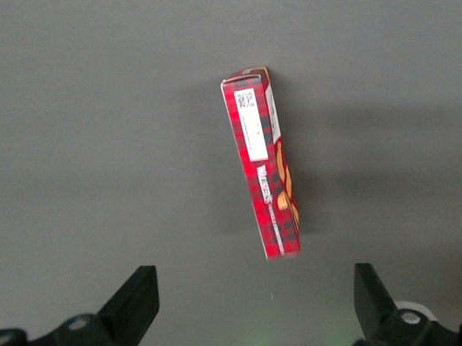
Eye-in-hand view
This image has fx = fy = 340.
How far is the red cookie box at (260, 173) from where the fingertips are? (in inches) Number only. 8.5
